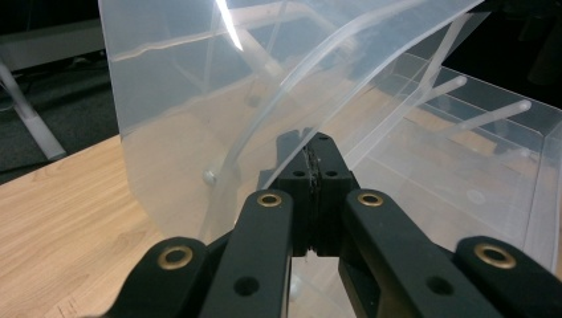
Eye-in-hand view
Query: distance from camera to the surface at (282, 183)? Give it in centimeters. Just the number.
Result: 8.7
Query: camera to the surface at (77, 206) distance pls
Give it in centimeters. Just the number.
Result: 35.0
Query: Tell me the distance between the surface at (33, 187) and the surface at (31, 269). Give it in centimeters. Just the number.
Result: 12.0
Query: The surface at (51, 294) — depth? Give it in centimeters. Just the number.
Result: 27.6
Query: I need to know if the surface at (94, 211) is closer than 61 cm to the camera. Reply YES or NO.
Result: YES
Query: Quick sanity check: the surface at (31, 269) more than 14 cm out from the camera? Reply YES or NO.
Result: YES
